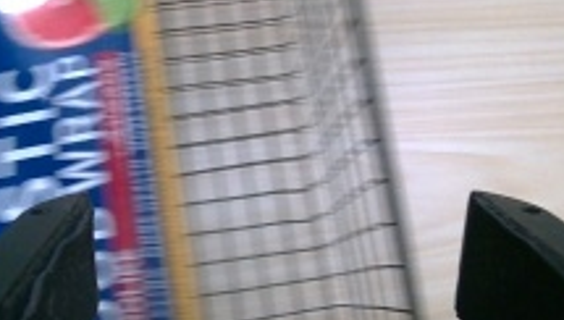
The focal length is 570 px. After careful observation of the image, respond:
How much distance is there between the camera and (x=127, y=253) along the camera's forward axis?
0.119 m

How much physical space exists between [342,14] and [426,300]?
134 millimetres

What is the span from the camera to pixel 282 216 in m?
0.246

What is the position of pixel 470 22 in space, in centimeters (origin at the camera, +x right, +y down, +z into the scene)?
(8.8, -6.4, 28.2)

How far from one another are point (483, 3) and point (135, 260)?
23.0cm

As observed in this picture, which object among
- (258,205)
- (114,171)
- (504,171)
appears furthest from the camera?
(504,171)

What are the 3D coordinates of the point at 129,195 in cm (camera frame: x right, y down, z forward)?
(-3.4, 0.8, 12.2)

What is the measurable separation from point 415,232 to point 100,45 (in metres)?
0.170

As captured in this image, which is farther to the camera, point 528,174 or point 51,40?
point 528,174

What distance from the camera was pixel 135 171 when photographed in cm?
12.4

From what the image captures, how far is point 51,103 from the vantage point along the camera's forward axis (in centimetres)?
12.7

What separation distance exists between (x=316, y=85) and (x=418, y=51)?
0.171 ft

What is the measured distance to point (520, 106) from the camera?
0.909ft

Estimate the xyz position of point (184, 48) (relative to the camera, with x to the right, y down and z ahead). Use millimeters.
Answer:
(-44, -49, 254)

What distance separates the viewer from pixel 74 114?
0.417 feet

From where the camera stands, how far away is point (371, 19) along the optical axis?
0.898 feet

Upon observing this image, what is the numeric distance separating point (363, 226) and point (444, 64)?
87 millimetres

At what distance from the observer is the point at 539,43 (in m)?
0.286

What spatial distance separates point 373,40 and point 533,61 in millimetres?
77

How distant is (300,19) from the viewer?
26.7cm

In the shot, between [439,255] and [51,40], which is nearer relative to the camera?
[51,40]

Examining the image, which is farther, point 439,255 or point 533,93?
point 533,93

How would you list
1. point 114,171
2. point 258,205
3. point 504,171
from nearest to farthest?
point 114,171 < point 258,205 < point 504,171
